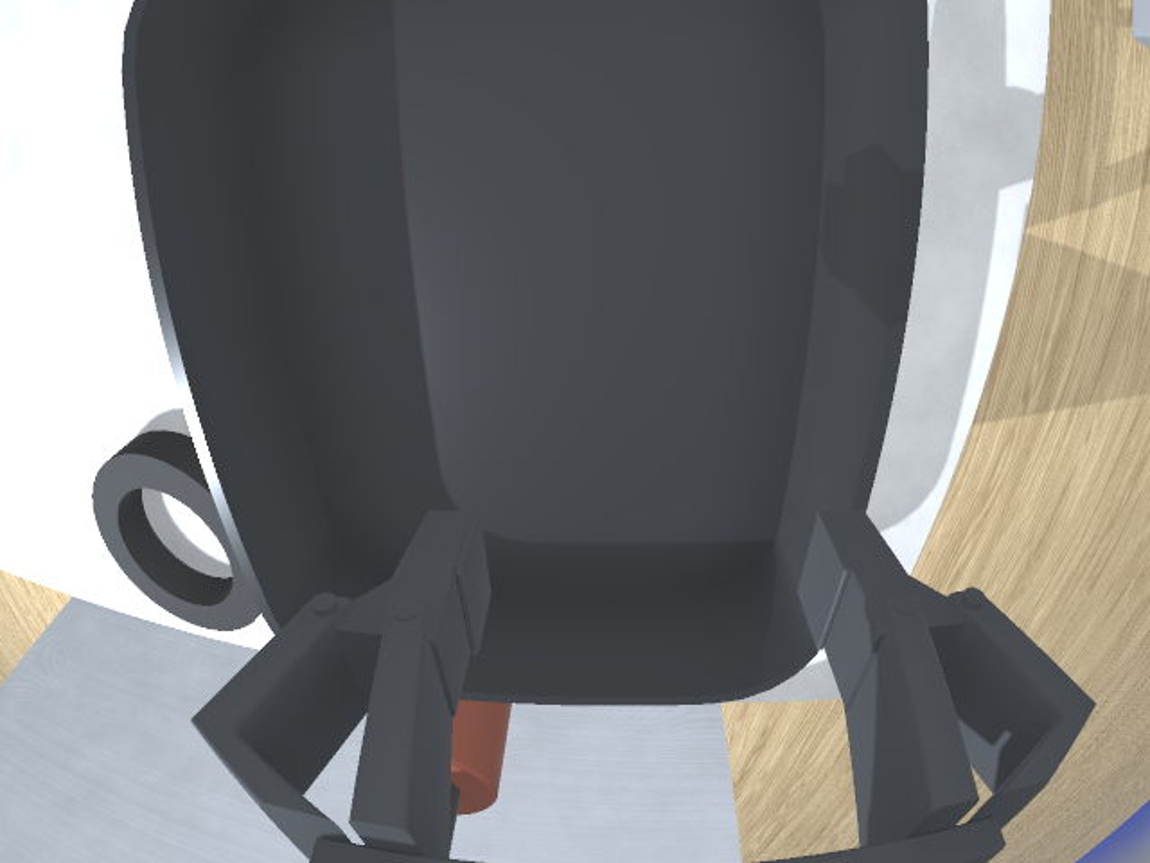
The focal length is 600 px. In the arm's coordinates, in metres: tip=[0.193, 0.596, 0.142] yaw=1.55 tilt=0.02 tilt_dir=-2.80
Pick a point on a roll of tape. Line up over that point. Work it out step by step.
Roll of tape: at (142, 545)
Spot straight below the gripper: (632, 367)
Gap right in the picture ≈ -0.265 m
Gap up in the picture ≈ -0.097 m
Picture right, in the arm's axes = (cos(yaw), sin(yaw)) = (cos(1.55), sin(1.55)) = (0.021, 1.000)
Picture up, in the arm's axes = (-sin(yaw), cos(yaw)) = (-1.000, 0.021)
Move = gap right * picture right + gap up * picture up = -0.265 * (0.021, 1.000) + (-0.097) * (-1.000, 0.021) = (0.091, -0.267) m
Goal = tip + move = (0.193, 0.596) + (0.091, -0.267) = (0.284, 0.329) m
Length of the move = sqrt(0.091^2 + (-0.267)^2) = 0.282 m
Already lined up (within 0.02 m)? 0.282 >= 0.02, so no
